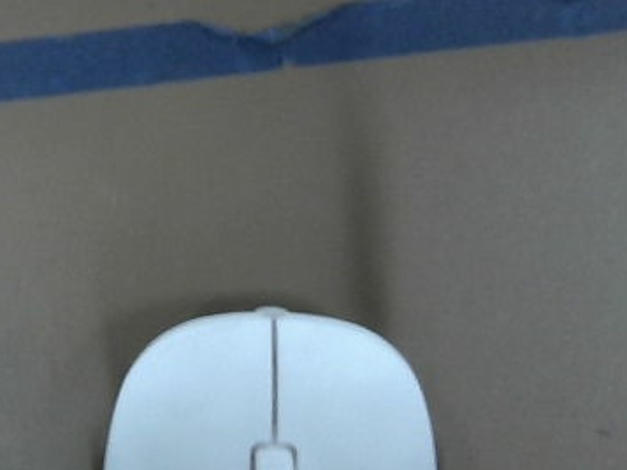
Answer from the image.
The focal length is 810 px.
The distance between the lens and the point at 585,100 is 5.8 in.
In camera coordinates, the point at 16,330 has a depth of 5.7 in.
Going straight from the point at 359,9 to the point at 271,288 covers 2.0 in.
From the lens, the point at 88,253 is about 5.6 in away.
